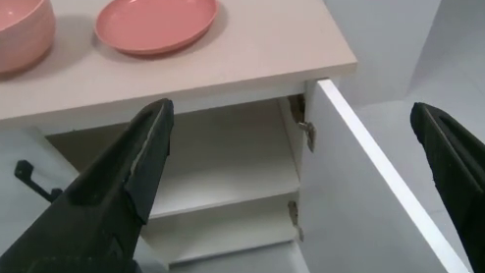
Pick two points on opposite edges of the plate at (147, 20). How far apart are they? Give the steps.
Physical size ≈ 17.2 cm
Edge pixels: (96, 29), (217, 9)
Size in pixels = √((217 - 96)² + (29 - 9)²) = 123 px
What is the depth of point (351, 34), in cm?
118.3
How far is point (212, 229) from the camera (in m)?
0.950
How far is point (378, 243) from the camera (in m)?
0.412
